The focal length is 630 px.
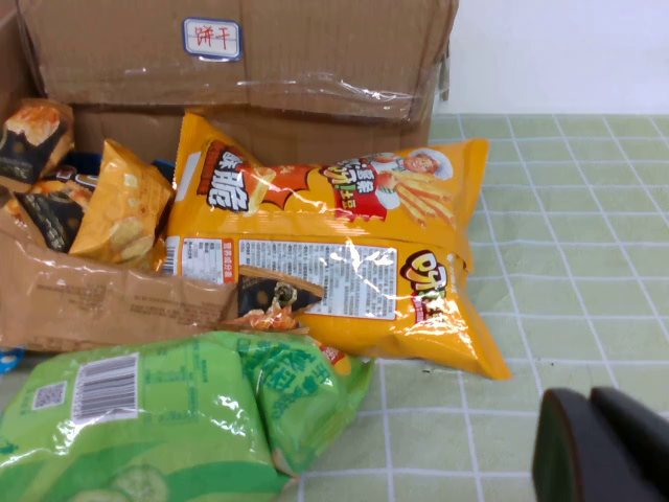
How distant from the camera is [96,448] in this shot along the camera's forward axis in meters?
0.274

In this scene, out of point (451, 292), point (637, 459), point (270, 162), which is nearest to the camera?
point (637, 459)

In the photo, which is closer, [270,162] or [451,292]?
[451,292]

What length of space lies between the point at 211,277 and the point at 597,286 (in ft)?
0.938

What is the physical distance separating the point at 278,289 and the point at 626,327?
24.7cm

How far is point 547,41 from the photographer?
0.630 m

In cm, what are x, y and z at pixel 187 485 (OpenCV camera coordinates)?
(-6.3, 10.4, 28.8)

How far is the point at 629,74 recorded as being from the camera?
65.0cm

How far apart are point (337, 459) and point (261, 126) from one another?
0.250 m

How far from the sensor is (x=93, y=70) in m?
0.445

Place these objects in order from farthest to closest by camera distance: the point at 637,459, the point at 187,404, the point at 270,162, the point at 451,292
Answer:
the point at 270,162
the point at 451,292
the point at 187,404
the point at 637,459

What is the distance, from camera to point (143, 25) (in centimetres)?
42.1

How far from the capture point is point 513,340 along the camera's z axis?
42.8 centimetres

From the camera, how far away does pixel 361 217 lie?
1.311 ft

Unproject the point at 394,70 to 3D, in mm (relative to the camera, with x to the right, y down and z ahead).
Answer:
(47, -129, 434)

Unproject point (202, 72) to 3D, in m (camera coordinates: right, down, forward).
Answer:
(-0.086, -0.130, 0.442)

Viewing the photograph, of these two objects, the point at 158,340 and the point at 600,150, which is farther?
the point at 600,150

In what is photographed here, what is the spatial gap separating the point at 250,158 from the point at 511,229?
22.6cm

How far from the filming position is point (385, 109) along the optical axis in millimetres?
455

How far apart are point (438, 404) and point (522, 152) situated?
32.7cm

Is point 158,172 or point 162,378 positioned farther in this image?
point 158,172

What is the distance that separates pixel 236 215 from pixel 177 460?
0.170 metres

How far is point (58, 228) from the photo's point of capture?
0.394 meters
